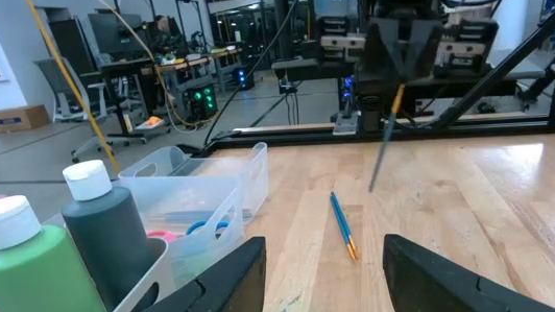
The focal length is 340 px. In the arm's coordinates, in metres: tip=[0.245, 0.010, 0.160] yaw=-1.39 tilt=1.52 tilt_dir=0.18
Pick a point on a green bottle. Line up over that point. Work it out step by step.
Green bottle: at (29, 270)
Where the gripper would land: below the picture
Error right in the picture ≈ -0.165 m
Error up in the picture ≈ 0.065 m
Picture right, in the arm's axes = (cos(yaw), sin(yaw)) = (cos(-1.39), sin(-1.39)) = (0.180, -0.984)
Picture up, in the arm's axes = (-sin(yaw), cos(yaw)) = (0.984, 0.180)
Move = error right × picture right + error up × picture up = -0.165 × (0.180, -0.984) + 0.065 × (0.984, 0.180) = (0.034, 0.174) m
New position = tip + move = (0.245, 0.010) + (0.034, 0.174) = (0.279, 0.184) m
Length of the move = √(0.034² + 0.174²) = 0.177 m
Lined up before the move (within 0.02 m)? 0.177 ≥ 0.02, so no
